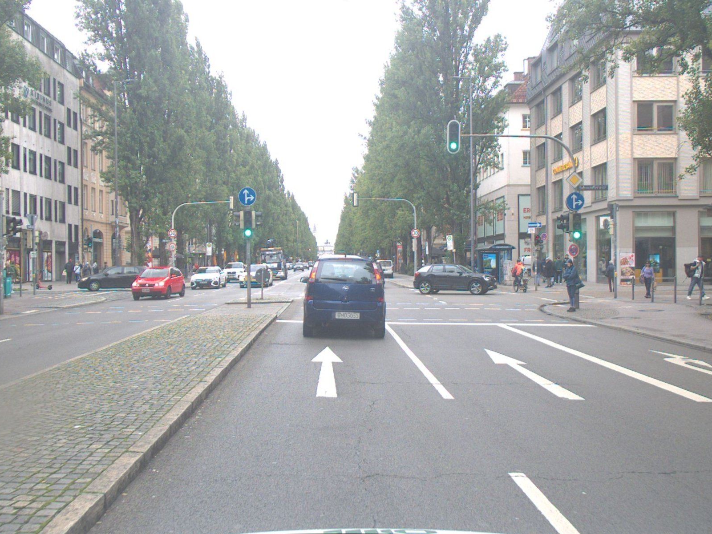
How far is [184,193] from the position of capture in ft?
250

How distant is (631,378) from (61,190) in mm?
60609

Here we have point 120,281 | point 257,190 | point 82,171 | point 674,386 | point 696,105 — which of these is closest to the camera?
point 674,386

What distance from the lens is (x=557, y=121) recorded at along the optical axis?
55.5 metres

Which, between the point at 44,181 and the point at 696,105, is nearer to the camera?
the point at 696,105

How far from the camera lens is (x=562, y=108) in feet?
177

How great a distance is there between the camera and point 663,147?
44.2 m

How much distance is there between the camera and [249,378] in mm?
9341

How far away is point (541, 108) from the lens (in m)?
61.4

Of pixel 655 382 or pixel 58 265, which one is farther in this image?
pixel 58 265

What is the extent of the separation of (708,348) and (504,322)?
224 inches

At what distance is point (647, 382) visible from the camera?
941 centimetres

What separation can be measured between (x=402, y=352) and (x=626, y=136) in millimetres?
36631

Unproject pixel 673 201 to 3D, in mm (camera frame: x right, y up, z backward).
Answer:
(19398, 3812, -44265)

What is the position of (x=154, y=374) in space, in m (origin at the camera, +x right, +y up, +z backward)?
(-2.48, -1.25, -8.79)

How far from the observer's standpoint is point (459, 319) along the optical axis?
19.5m

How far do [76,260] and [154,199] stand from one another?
1214cm

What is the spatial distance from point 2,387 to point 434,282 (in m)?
28.9

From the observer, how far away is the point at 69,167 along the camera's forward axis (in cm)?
6392

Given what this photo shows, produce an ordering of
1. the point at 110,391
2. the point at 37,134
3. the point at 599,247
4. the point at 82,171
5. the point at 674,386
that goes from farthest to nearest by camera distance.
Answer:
1. the point at 82,171
2. the point at 37,134
3. the point at 599,247
4. the point at 674,386
5. the point at 110,391

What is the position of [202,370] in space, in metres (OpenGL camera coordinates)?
(-1.95, -1.25, -9.08)

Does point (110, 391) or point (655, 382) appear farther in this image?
point (655, 382)

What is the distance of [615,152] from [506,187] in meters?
26.9
